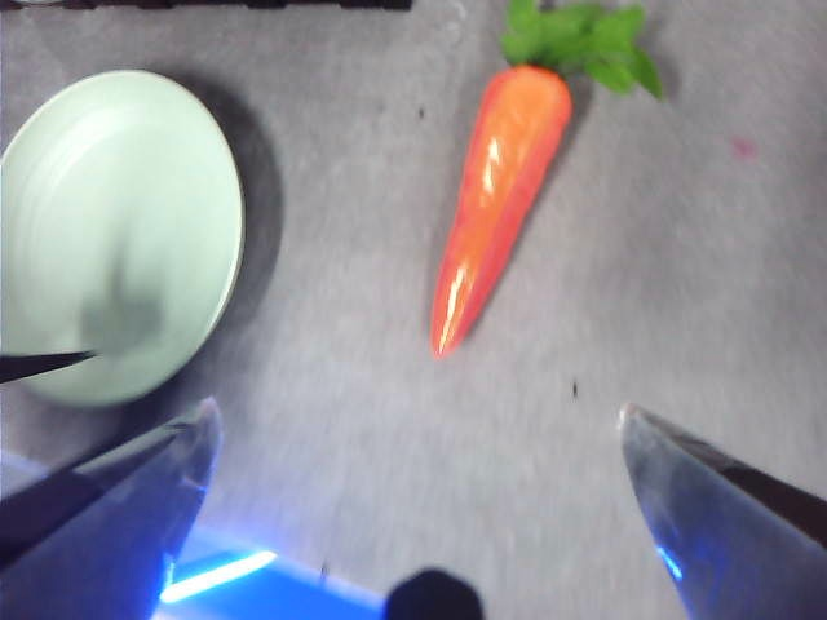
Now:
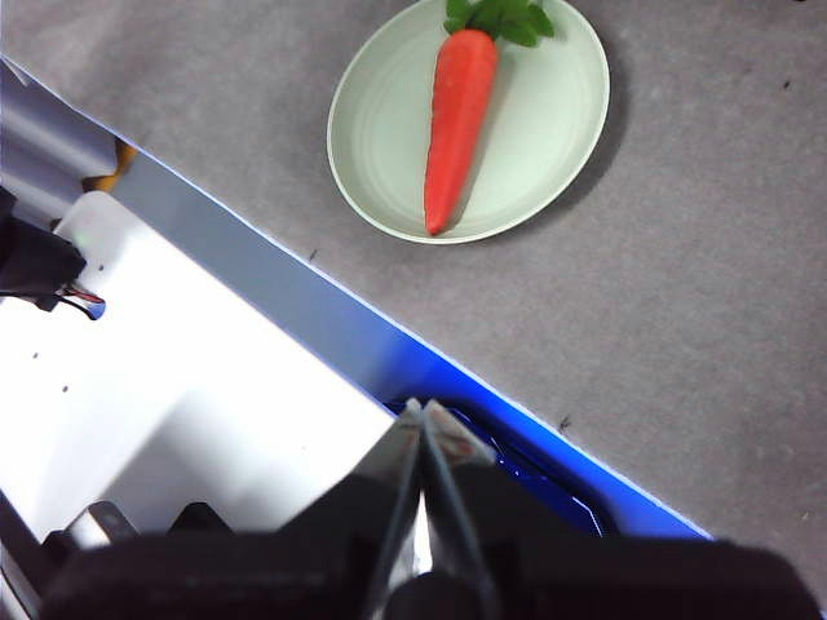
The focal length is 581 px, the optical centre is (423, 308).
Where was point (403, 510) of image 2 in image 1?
on the gripper
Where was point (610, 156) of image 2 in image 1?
[281, 249]
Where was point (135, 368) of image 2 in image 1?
out of view
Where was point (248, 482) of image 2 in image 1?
out of view
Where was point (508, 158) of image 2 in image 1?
[182, 282]
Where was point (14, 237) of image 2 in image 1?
out of view
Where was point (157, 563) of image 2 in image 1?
on the gripper
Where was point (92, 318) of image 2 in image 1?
out of view
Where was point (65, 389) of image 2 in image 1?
out of view
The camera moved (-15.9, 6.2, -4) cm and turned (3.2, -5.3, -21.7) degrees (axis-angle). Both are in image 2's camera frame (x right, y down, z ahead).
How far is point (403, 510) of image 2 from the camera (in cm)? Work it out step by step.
In image 1: it moves with the camera, so can't triangulate
Depth ≈ 9.8 cm
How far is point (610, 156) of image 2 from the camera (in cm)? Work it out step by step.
In image 1: (281, 249)
Lens distortion: small
With the camera's turn undone = (281, 249) rotated by (-3.2, 5.3, 21.7) degrees = (361, 244)
Disparity in x = 361 − 610 = -249 px
Pixels from centre = 361 − 423 = -62 px
Depth = (focal length × move right − pixels from centre × move ahead) ÷ disparity = (581 × (-15.9) − (-62) × (-4)) ÷ (-249) = (-9237.9 − 248) ÷ (-249) = -9485.9 ÷ (-249) = 38.1 cm
